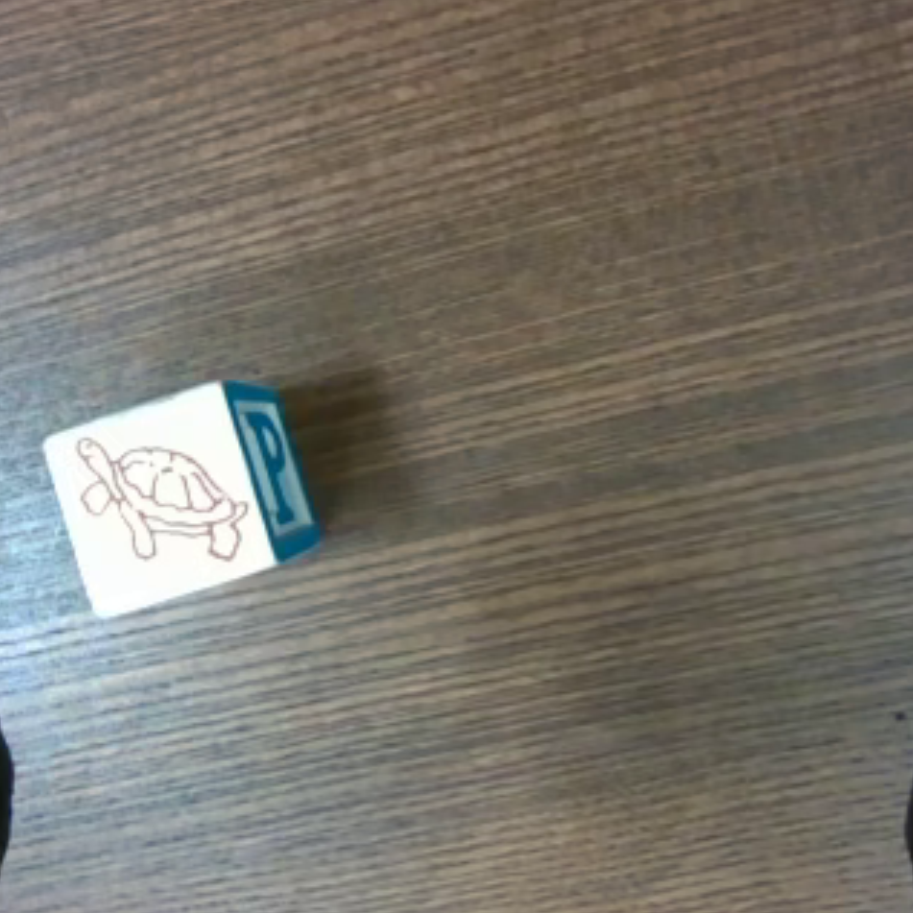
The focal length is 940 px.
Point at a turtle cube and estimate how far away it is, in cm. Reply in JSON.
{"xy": [177, 470], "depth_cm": 14.2}
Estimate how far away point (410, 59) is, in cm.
16.9
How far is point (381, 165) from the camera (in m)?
0.169
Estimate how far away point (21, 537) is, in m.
0.176
